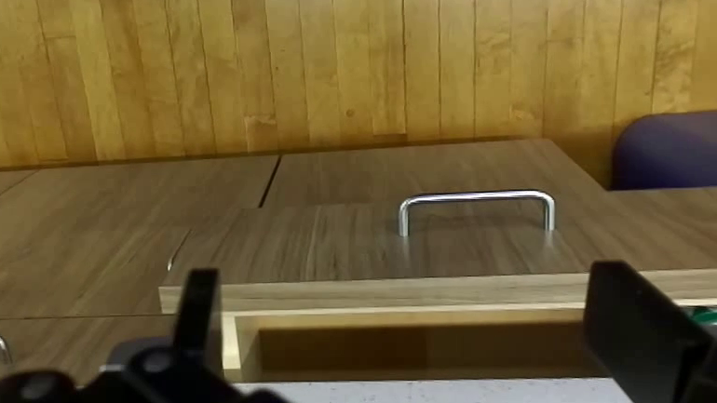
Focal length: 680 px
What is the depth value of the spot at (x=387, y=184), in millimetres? Approximately 946 millimeters
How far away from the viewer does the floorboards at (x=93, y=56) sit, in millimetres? Approximately 1176 millimeters
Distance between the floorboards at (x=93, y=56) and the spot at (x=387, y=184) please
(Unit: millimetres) Approximately 606 millimeters
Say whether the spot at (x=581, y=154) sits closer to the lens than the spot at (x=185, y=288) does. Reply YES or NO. NO
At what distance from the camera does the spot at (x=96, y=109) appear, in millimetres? Approximately 1203 millimeters
